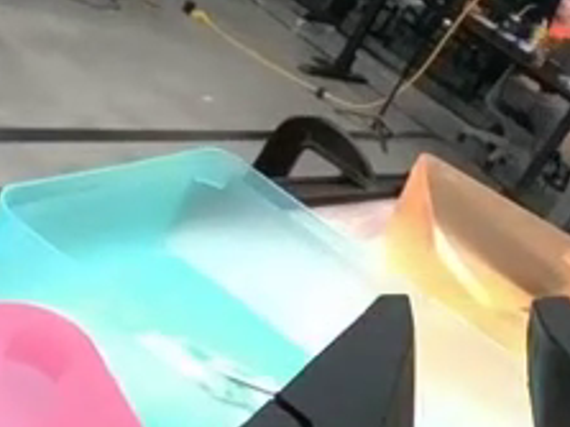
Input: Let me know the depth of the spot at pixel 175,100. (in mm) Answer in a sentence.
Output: From the viewpoint of this photo, the spot at pixel 175,100 is 3298 millimetres away.
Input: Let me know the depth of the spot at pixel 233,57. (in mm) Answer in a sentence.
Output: From the viewpoint of this photo, the spot at pixel 233,57 is 4198 millimetres away.
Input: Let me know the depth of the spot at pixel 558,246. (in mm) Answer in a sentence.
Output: From the viewpoint of this photo, the spot at pixel 558,246 is 759 millimetres away.
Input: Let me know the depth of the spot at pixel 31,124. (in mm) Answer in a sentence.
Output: From the viewpoint of this photo, the spot at pixel 31,124 is 2562 millimetres away.
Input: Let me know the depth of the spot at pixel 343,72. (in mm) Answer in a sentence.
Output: From the viewpoint of this photo, the spot at pixel 343,72 is 4862 millimetres away.
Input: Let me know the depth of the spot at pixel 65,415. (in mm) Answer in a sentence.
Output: From the viewpoint of this photo, the spot at pixel 65,415 is 277 millimetres away.
